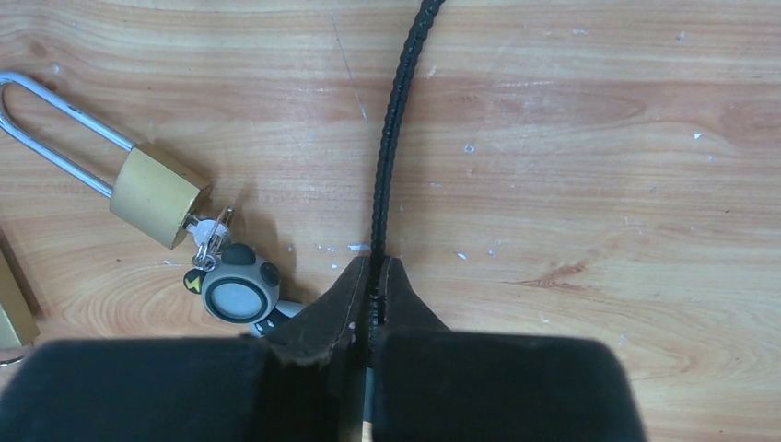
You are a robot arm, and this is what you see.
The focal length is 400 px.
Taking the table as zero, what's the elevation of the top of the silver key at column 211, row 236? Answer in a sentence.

Measured up from the table, the highest point of the silver key at column 211, row 236 is at 1.9cm.

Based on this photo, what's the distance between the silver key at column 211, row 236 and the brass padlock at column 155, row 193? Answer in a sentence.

The 3D distance between the silver key at column 211, row 236 and the brass padlock at column 155, row 193 comes to 2.3cm.

